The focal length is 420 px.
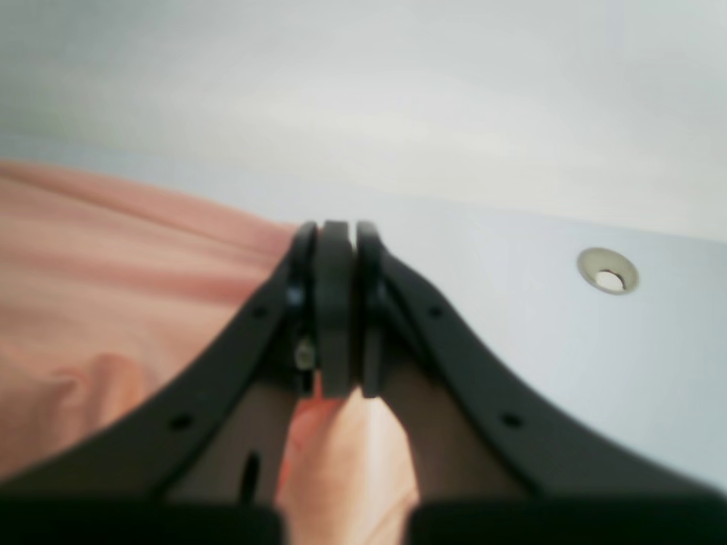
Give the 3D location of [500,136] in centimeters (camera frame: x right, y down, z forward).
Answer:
(18.9, -18.8, 57.9)

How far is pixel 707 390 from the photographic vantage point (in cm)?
41.0

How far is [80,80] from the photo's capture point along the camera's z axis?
0.602 meters

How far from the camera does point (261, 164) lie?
59.7 cm

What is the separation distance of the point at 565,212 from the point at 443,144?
0.630ft

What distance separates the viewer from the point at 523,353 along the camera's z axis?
16.65 inches

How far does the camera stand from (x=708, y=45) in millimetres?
469

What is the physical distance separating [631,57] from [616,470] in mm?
587

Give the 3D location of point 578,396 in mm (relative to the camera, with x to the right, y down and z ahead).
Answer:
(204, 118, 399)

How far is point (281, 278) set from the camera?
92mm

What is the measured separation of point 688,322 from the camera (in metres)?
0.459

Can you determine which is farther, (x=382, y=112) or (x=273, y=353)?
(x=382, y=112)

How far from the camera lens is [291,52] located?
1.764ft

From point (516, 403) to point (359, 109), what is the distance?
56.9 centimetres

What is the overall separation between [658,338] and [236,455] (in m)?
0.505

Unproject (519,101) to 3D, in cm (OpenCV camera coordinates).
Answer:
(20.1, -22.1, 54.1)

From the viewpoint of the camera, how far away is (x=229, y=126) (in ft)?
2.016

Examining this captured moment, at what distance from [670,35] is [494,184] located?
0.244m

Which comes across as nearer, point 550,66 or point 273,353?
point 273,353

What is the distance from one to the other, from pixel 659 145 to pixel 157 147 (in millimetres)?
727
